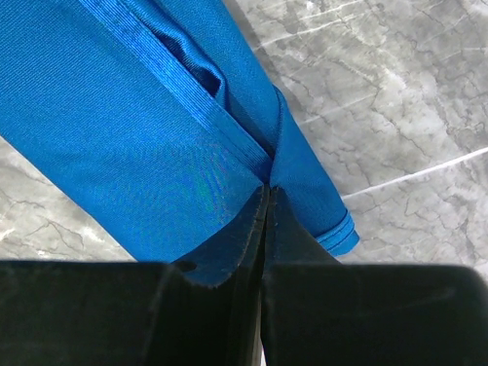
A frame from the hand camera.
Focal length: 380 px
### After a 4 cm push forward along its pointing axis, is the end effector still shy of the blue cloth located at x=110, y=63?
no

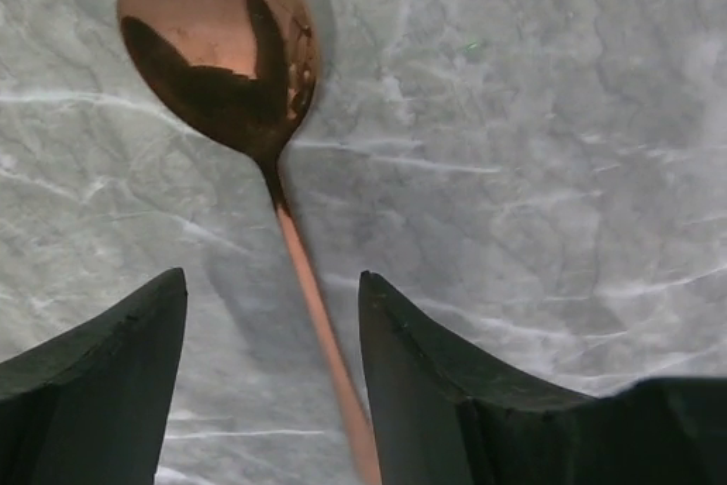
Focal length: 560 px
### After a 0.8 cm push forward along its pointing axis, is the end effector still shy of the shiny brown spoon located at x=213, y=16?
yes

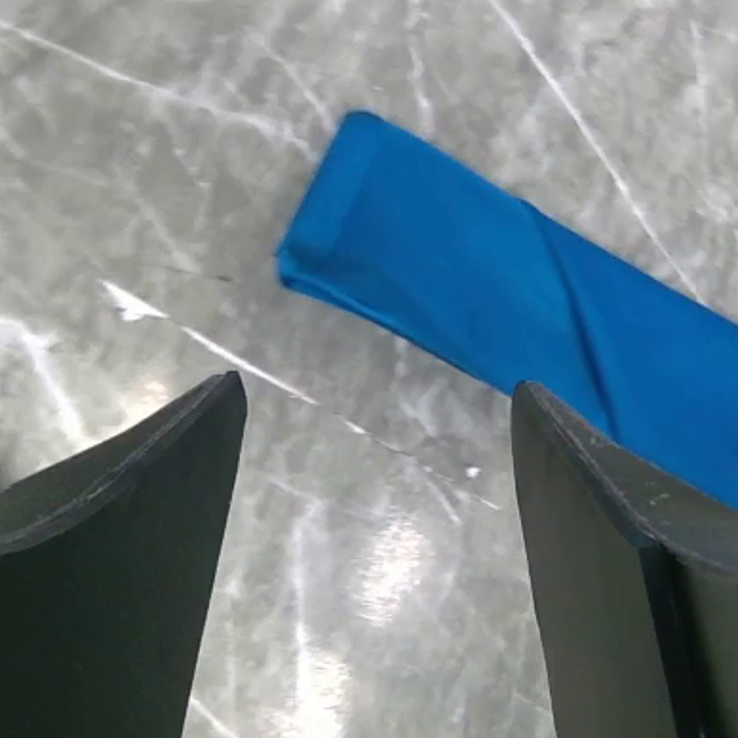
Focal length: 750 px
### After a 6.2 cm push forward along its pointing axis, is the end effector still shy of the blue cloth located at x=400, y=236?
yes

